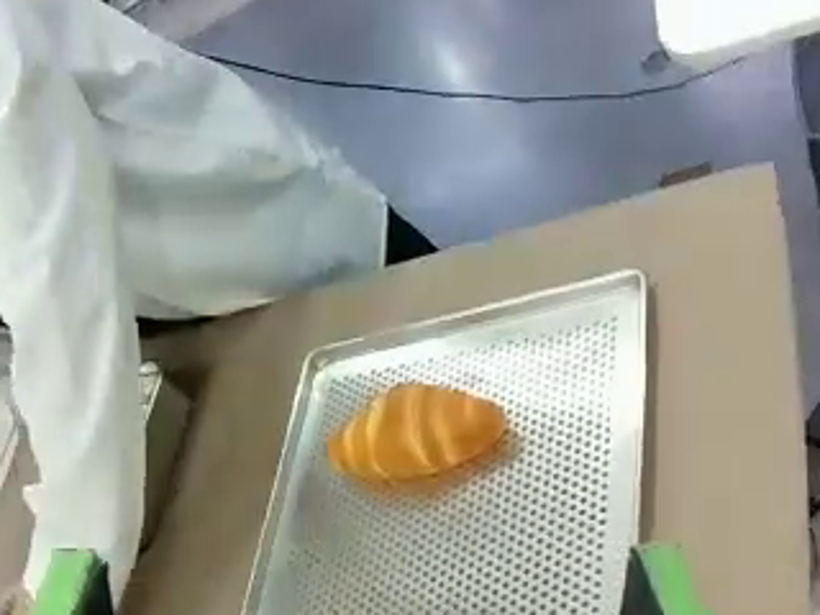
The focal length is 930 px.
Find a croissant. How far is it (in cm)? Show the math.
Location: (411, 434)
Opposite edges: (417, 385), (417, 477)
Span in the image = 477 - 385 = 92 px
Actual span ≈ 6.4 cm
Distance = focal length × actual span / span in the image = 930 × 6.4 / 92 = 64.7 cm
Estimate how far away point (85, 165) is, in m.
0.658
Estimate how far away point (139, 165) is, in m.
0.771
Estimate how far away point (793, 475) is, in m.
0.489
